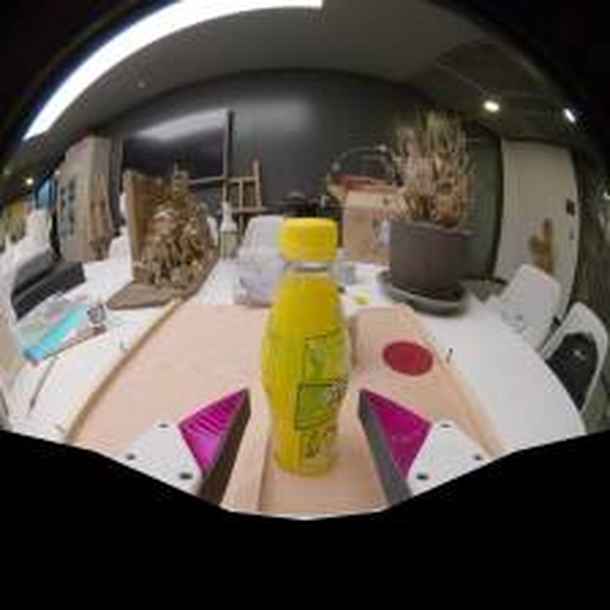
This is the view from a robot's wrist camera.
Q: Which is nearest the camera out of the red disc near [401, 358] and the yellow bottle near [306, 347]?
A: the yellow bottle
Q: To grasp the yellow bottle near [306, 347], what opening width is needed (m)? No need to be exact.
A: Somewhere near 0.05 metres.
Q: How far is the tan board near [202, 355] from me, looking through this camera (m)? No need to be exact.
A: It's roughly 0.37 metres from the lens.
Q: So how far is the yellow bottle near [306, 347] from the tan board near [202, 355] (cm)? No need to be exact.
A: It comes to 30 centimetres.
